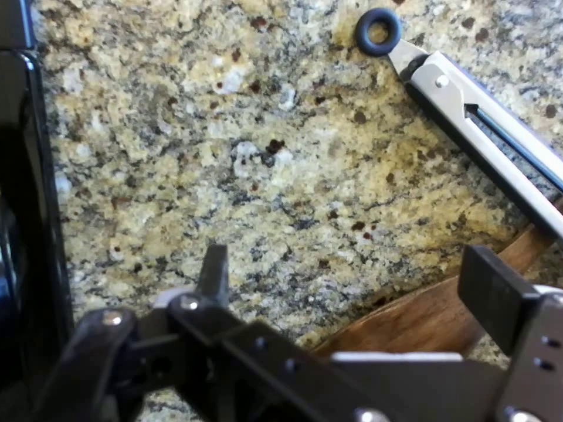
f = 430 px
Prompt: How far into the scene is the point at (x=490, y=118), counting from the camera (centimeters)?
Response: About 23.1 centimeters

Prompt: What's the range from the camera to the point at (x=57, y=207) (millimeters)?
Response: About 251 millimeters

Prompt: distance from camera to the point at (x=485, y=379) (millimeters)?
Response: About 91 millimeters

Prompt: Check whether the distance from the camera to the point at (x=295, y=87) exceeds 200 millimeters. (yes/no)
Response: Yes

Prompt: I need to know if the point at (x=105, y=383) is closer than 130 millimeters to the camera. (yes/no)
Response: Yes

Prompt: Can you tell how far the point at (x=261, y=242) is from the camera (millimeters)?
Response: About 262 millimeters

